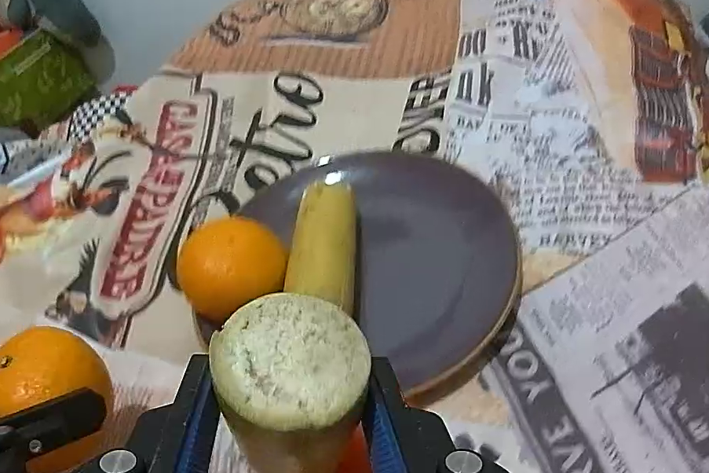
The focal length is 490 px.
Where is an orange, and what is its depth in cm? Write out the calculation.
Position in the image: (231, 259)
Opposite edges: (182, 289), (277, 238)
Size in the image = sqrt((277 - 182)^2 + (289 - 238)^2) = 108 px
Physical size ≈ 6.1 cm
Distance = focal length * physical size / size in the image = 490 * 6.1 / 108 = 27.7 cm
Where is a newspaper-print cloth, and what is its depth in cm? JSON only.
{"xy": [645, 316], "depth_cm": 20.8}
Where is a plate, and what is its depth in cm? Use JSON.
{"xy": [440, 252], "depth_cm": 27.1}
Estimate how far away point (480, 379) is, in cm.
21.9
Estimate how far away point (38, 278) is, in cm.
36.1
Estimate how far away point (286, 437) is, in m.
0.100
